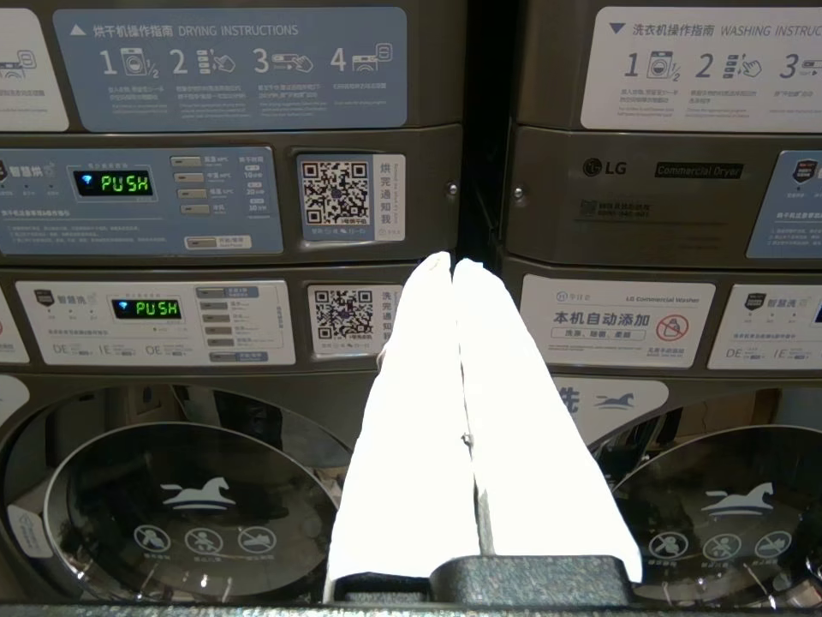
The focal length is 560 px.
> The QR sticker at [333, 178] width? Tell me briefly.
Approximately 0.063 m.
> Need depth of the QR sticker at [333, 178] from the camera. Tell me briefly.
About 0.528 m from the camera.
